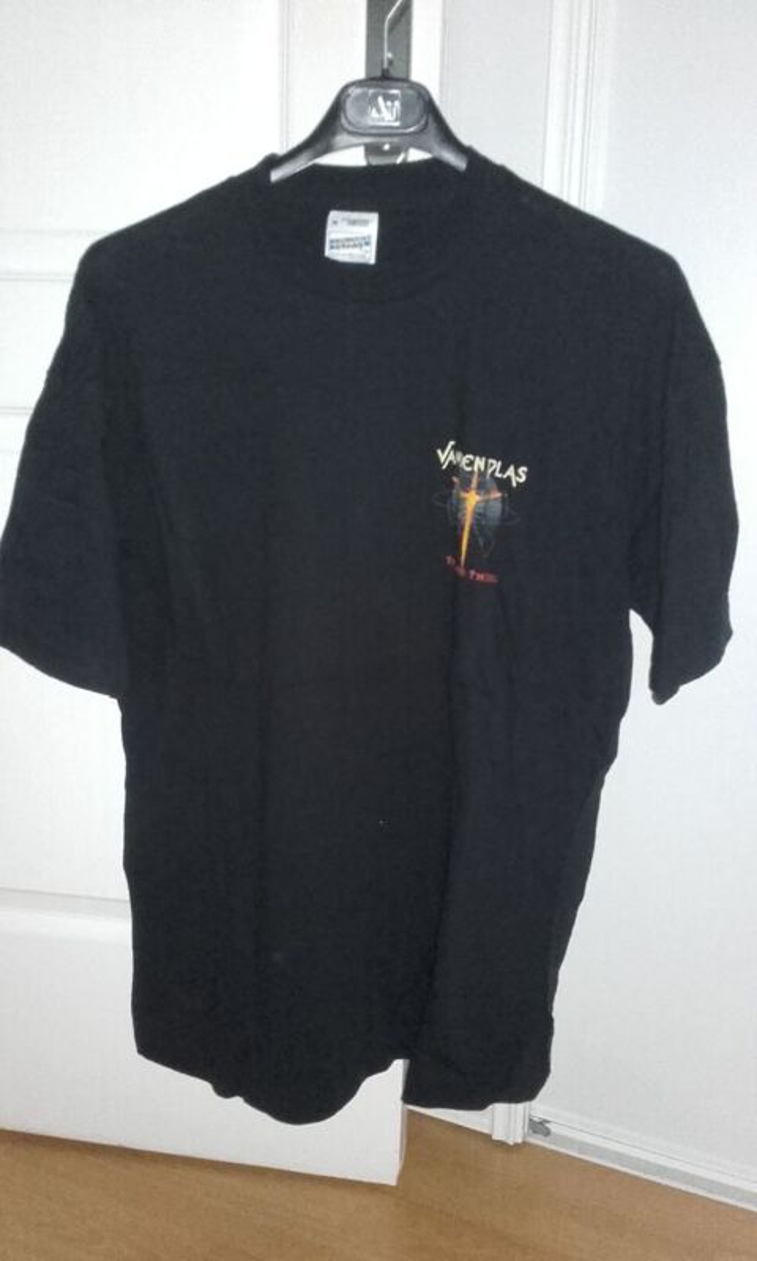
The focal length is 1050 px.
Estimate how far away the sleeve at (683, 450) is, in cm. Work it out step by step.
Edge pixels: (683, 277), (656, 703)
Physical size ≈ 32.6 cm
Size in pixels = √((683 - 656)² + (703 - 277)²) = 427 px
Distance = focal length · physical size / size in pixels = 1050 · 32.6 / 427 = 80.2 cm
